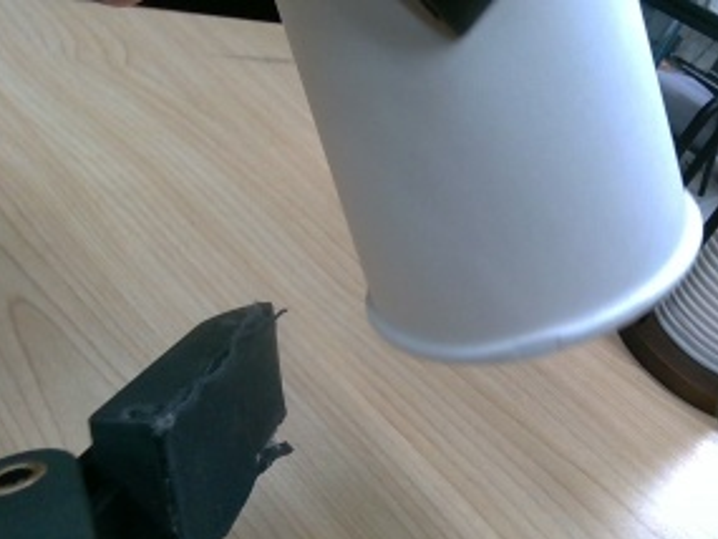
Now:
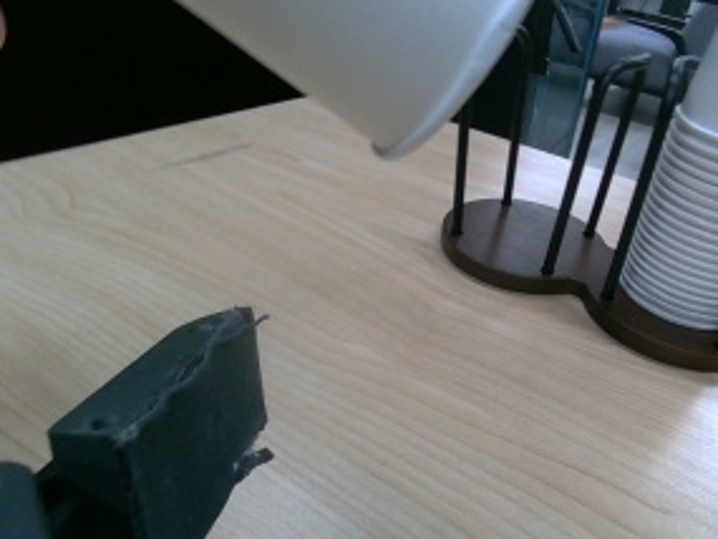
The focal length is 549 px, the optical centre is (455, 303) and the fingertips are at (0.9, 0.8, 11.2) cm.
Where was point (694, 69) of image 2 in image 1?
out of view
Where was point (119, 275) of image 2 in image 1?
[164, 148]
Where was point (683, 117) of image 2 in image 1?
out of view
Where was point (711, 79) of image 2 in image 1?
out of view
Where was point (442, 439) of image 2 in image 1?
[463, 408]
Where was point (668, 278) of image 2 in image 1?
[709, 318]
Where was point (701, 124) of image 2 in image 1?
out of view
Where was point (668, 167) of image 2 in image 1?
out of view
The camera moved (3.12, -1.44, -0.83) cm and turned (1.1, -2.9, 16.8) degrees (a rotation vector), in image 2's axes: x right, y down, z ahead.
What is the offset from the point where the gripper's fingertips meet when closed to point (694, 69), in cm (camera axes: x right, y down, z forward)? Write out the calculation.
Same point in image 1: out of view, so can't triangulate
Depth by eye: about 26.4 cm
Right of the camera: about 11.6 cm
Down from the camera: about -11.4 cm
Offset = (right, down, depth) - fingertips = (11.6, -11.4, 26.4) - (0.9, 0.8, 11.2) = (10.7, -12.2, 15.2) cm
Is that point where the fingertips would close? no
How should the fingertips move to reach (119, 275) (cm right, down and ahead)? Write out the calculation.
Same point in image 1: (164, 148)
Lens distortion: small
Without the rotation = (164, 148) rotated by (-1.1, 2.9, -16.8) degrees = (170, 247)
Shift in x = 170 - 119 = 51 px
Pixels from centre = 170 - 455 = -285 px
Depth = (focal length * move right - pixels from centre * move ahead) / shift = (549 * 3.12 - (-285) * (-0.83)) / 51 = (1712.88 - 236.55) / 51 = 1476.33 / 51 = 28.9 cm
Right of the camera: about -17.9 cm
Down from the camera: about -1.5 cm
Offset = (right, down, depth) - fingertips = (-17.9, -1.5, 28.9) - (0.9, 0.8, 11.2) = (-18.8, -2.3, 17.7) cm
Is that point where the fingertips would close? no
